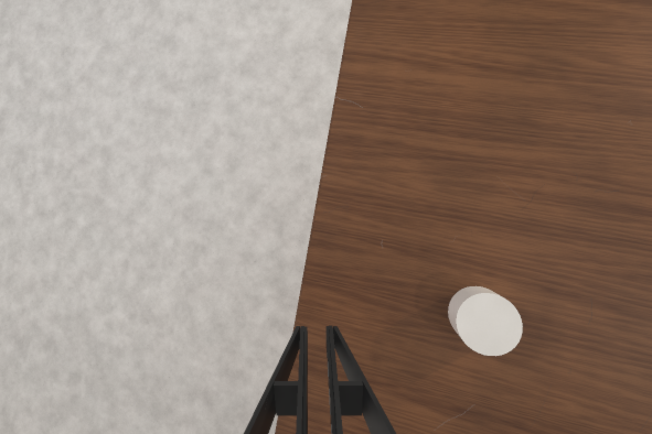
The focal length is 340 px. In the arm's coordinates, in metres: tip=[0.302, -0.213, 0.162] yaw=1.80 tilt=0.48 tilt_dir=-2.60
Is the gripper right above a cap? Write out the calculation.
Cap: pixel (484, 321)
Spot straight below the gripper: (340, 280)
Error right in the image ≈ 0.089 m
Error up in the image ≈ -0.019 m
Image right, in the arm's axes = (cos(yaw), sin(yaw)) = (cos(1.80), sin(1.80)) = (-0.227, 0.974)
Image up, in the arm's axes = (-sin(yaw), cos(yaw)) = (-0.974, -0.227)
Move = error right · image right + error up · image up = 0.089 · (-0.227, 0.974) + (-0.019) · (-0.974, -0.227) = (-0.002, 0.091) m
New position = tip + move = (0.302, -0.213) + (-0.002, 0.091) = (0.300, -0.122) m
Length of the move = √((-0.002)² + 0.091²) = 0.091 m
Lined up (within 0.02 m)? 0.091 ≥ 0.02, so no
